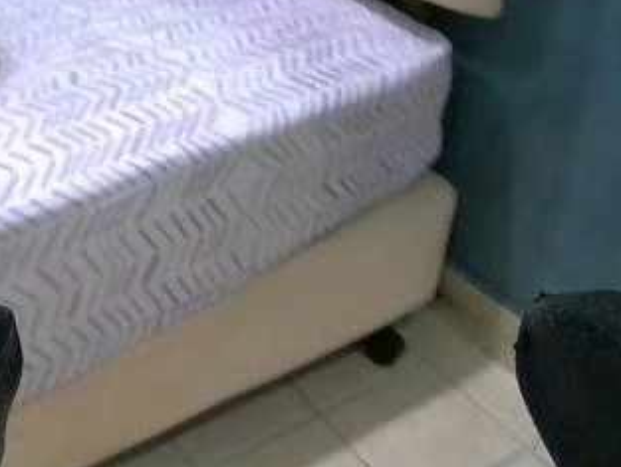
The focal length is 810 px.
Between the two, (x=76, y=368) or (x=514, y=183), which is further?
(x=514, y=183)

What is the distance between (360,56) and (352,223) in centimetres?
19.0

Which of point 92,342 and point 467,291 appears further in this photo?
point 467,291

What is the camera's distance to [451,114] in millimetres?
1087

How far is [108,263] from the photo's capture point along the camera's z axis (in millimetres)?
751

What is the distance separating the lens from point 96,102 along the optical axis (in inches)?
32.02

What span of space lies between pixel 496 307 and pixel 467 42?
0.353m

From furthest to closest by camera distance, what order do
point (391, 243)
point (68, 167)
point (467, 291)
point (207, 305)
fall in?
point (467, 291) → point (391, 243) → point (207, 305) → point (68, 167)

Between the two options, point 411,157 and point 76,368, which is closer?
point 76,368

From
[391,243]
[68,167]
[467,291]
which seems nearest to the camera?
[68,167]

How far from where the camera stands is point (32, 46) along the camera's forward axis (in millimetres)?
913

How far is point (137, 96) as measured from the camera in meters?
0.821

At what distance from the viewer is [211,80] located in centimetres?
84.8

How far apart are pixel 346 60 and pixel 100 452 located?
511 millimetres

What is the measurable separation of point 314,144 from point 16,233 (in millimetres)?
317

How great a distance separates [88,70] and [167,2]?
0.612ft

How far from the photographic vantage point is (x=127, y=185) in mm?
733

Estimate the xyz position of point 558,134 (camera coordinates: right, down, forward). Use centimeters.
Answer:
(27.8, -11.2, 95.4)

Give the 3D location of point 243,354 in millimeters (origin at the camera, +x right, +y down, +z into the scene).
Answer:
(-80, 142, 941)

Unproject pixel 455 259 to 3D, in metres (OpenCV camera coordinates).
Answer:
(0.203, 0.038, 1.182)

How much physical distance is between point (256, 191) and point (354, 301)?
258 mm

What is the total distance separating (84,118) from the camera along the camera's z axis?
0.789 m

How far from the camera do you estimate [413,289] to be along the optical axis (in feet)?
3.591
